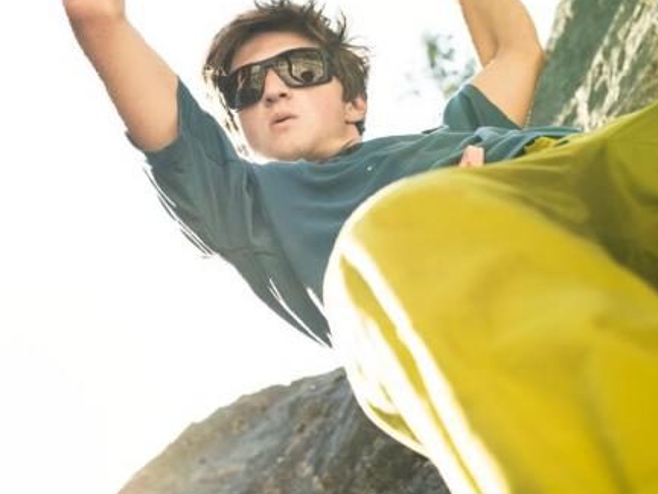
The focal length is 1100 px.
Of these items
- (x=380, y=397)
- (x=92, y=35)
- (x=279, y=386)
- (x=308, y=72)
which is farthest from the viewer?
(x=279, y=386)

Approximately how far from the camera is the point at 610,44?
205 inches

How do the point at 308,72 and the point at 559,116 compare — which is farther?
the point at 559,116

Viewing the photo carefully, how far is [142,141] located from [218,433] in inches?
119

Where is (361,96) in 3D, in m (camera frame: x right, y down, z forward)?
(0.11, -0.52, 3.82)

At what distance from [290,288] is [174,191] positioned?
41cm

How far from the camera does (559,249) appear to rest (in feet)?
4.28

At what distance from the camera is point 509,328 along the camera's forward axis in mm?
1196

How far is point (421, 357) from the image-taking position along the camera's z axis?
1228 millimetres

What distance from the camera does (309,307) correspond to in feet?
9.46

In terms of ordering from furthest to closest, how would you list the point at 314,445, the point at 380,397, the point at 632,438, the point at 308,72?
1. the point at 314,445
2. the point at 308,72
3. the point at 380,397
4. the point at 632,438

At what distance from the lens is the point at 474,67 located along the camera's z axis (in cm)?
620

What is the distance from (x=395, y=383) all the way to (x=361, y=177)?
5.46ft

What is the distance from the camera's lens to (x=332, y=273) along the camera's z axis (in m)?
1.46

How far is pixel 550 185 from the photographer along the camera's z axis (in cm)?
176

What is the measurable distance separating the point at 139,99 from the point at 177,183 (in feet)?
0.85

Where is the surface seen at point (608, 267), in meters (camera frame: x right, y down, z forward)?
(0.32, 0.02, 1.28)

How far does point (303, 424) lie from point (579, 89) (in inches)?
85.7

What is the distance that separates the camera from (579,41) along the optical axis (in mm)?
5916

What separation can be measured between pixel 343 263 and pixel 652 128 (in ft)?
2.39

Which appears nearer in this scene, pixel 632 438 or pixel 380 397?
pixel 632 438

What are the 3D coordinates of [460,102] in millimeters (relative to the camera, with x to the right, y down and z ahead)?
(421, -462, 3529)
